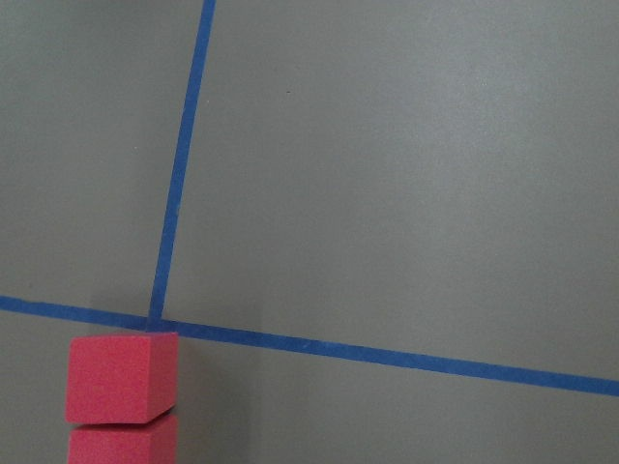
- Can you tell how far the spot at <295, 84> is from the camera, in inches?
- Around 13.5 inches.
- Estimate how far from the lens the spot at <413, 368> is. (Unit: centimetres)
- Around 30.2 centimetres.
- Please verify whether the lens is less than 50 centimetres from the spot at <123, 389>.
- Yes.
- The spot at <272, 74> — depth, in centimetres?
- Around 34.6 centimetres.
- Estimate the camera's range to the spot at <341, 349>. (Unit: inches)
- Around 12.1 inches.
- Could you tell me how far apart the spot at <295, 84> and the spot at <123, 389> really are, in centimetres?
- Around 24.2 centimetres.
